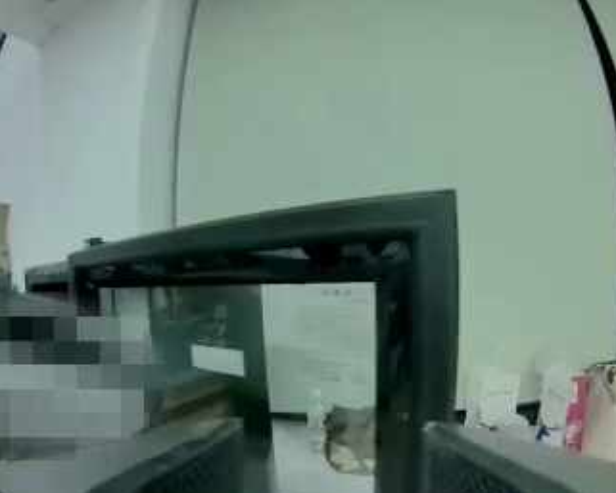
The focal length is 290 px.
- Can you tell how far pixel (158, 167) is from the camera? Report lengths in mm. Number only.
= 1096
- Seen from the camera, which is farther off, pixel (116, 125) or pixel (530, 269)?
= pixel (116, 125)
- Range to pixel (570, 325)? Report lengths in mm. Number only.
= 773
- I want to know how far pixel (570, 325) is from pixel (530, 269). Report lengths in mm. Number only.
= 265
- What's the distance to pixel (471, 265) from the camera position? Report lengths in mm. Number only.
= 887
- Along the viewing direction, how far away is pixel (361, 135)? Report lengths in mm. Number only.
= 1004
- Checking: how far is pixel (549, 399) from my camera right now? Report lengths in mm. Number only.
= 684
